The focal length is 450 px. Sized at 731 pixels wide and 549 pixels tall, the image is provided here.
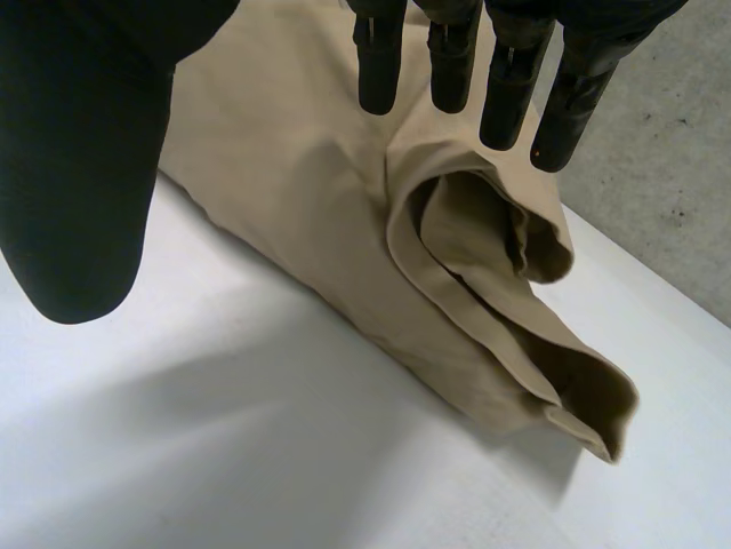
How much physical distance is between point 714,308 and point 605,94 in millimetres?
317

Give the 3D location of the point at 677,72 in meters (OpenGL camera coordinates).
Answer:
(0.399, 0.250, -0.562)

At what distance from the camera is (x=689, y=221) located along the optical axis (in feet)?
1.894

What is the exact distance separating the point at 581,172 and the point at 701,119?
0.148 meters

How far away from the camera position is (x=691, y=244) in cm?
57.9

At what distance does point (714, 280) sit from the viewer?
22.44 inches

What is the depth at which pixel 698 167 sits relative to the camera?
0.563 meters

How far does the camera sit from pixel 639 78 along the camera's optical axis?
0.589 m

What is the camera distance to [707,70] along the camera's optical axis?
1.783 feet

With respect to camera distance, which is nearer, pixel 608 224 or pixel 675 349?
pixel 675 349

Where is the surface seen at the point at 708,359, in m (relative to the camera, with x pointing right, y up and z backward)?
(0.367, -0.094, -0.471)

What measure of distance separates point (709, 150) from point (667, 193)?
6.6cm

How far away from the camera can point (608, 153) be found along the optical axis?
24.60 inches

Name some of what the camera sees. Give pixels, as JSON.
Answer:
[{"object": "shorts", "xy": [344, 195]}]

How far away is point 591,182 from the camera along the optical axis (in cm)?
64.4

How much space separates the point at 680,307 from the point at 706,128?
0.733ft
